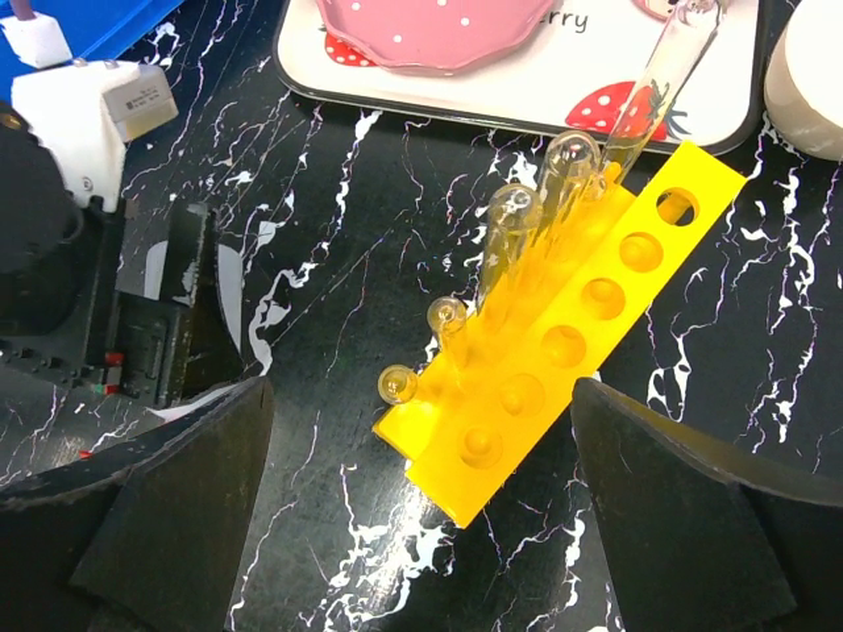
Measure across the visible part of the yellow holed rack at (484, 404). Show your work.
True span: about 22.3 cm
Edges: (415, 483), (701, 150)
Apparent span = sqrt((701 - 415)^2 + (483 - 150)^2) = 439 px
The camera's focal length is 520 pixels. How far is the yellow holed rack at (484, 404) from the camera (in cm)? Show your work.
Depth = focal length * true span / apparent span = 520 * 22.3 / 439 = 26.4 cm
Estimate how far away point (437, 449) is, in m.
0.250
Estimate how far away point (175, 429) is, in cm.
10.3
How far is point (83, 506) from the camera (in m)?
0.067
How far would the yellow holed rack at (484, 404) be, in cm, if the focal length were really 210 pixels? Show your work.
Depth = focal length * true span / apparent span = 210 * 22.3 / 439 = 10.7 cm
